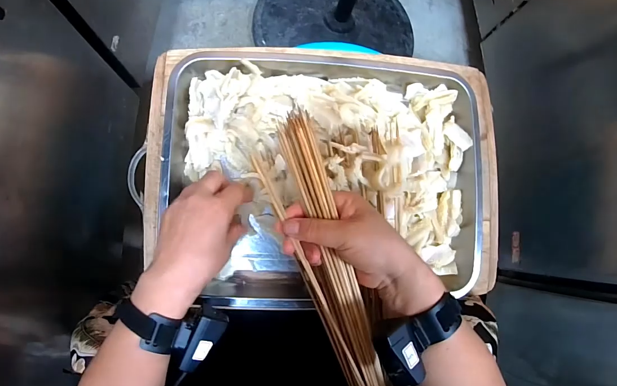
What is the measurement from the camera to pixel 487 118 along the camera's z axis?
18.50 inches

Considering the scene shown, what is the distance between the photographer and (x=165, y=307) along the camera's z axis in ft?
0.864

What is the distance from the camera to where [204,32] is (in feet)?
2.549

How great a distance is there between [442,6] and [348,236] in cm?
96.0

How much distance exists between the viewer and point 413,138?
0.420 meters

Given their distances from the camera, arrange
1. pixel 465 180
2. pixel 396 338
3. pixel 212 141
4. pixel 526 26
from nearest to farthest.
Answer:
pixel 396 338, pixel 212 141, pixel 465 180, pixel 526 26

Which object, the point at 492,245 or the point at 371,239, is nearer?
the point at 371,239

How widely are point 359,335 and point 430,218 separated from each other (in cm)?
17.8

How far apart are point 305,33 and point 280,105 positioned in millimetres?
456

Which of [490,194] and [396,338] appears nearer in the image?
[396,338]

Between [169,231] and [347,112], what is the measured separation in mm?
238

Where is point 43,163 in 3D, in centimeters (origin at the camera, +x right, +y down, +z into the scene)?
(-32.0, -3.4, 33.2)

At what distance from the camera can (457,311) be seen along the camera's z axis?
0.947 feet

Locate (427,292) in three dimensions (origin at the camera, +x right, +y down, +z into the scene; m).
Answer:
(0.107, 0.088, 0.288)

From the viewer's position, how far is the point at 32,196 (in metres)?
0.328

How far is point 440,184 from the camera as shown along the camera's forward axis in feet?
1.424

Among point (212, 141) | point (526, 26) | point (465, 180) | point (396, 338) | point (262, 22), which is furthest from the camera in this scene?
point (262, 22)

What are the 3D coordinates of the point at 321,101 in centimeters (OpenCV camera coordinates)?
(1.6, -10.8, 40.5)

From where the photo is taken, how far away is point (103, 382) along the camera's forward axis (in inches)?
9.00

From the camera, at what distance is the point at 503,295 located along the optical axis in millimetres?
694

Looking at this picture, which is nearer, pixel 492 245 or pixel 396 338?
pixel 396 338

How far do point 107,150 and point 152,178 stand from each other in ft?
0.419

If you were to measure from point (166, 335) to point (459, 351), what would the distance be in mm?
263
